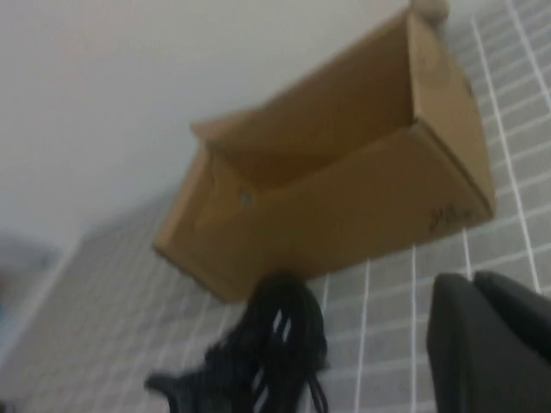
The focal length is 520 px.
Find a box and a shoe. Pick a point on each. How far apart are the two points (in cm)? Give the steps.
Box: pixel (343, 206), depth ≈ 45.6 cm
Shoe: pixel (257, 352), depth ≈ 48.7 cm
Difference across the image ≈ 15.6 cm
Depth difference = 48.7 - 45.6 = 3.1 cm
Straight-line distance = √(difference across the image² + depth difference²) = √(15.6² + 3.1²) = 15.9 cm
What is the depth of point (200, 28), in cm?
79.9
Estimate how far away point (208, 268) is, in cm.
56.9
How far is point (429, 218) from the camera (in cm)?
45.3
